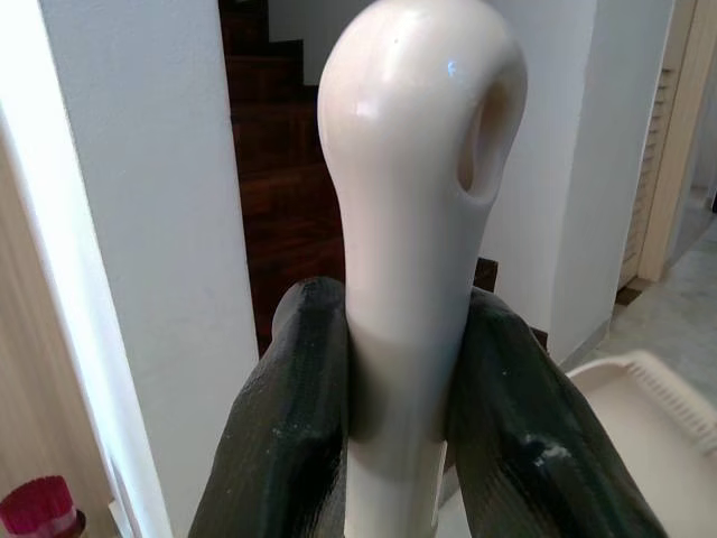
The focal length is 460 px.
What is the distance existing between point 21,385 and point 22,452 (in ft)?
0.453

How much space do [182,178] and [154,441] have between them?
0.928 ft

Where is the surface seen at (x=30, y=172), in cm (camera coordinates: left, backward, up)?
(40.2, -55.1, 11.2)

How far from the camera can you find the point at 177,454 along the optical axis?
0.516 m

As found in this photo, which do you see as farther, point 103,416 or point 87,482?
point 87,482

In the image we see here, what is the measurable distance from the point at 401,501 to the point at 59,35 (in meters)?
0.400

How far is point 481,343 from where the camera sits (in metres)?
0.069

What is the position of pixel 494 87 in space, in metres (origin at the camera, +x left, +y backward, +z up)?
(-0.018, -0.062, 0.024)

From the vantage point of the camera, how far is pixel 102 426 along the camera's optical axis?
769 mm

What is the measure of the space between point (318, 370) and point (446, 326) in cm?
2.2

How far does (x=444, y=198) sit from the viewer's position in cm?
6.1

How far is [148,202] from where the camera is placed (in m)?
0.415

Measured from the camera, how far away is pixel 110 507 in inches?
36.99

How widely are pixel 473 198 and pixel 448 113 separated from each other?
0.043 ft

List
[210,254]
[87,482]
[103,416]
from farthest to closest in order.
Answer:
[87,482] → [103,416] → [210,254]

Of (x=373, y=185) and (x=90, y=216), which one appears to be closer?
(x=373, y=185)

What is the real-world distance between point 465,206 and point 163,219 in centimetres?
41.9

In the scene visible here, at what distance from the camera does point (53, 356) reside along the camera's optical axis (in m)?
0.822

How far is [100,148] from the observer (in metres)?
0.375

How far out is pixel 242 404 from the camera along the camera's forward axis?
0.203 feet

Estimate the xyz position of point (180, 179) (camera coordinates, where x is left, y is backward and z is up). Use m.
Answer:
(0.172, -0.429, 0.080)

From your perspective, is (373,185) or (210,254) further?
(210,254)

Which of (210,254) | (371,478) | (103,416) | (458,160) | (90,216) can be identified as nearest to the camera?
(458,160)
